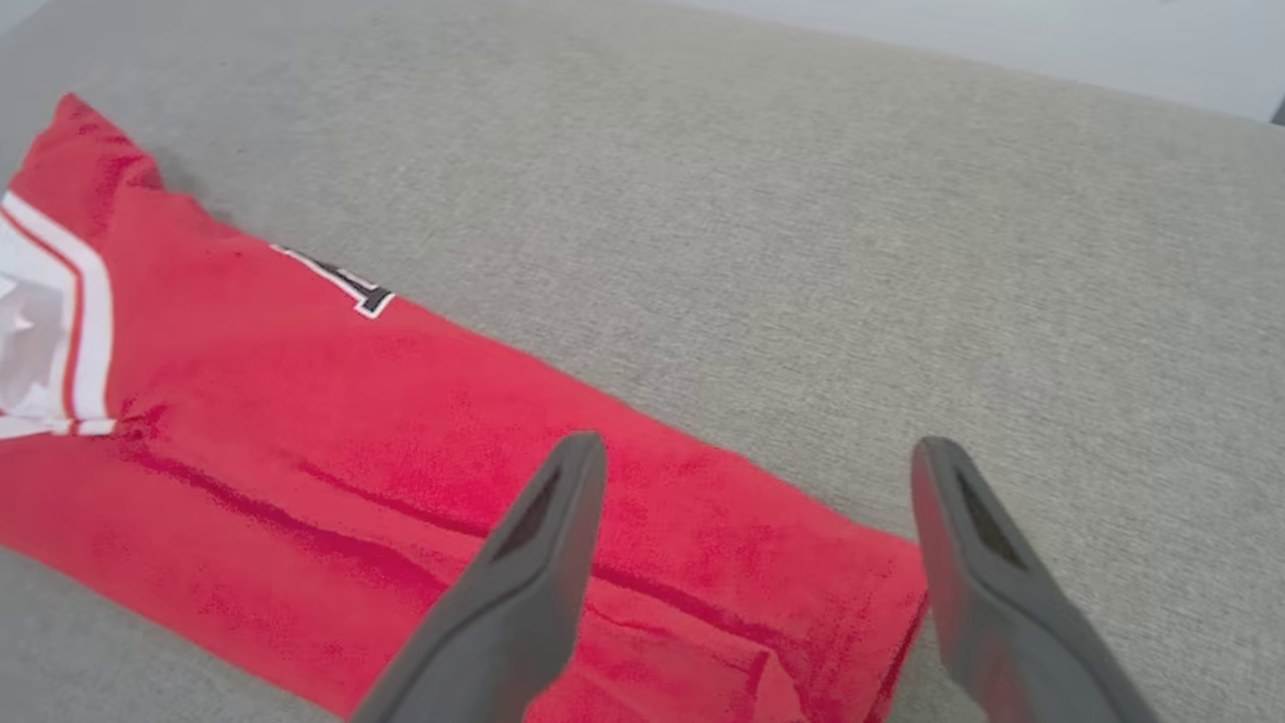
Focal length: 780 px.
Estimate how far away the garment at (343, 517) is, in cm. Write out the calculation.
Physical span ≈ 13.7 cm
Opposite edges: (267, 679), (438, 317)
Span in pixels = √((438 - 267)² + (679 - 317)²) = 400 px
Distance = focal length × physical span / span in pixels = 780 × 13.7 / 400 = 26.7 cm
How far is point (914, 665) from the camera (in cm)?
23.6
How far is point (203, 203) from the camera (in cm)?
36.8
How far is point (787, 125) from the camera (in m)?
0.38
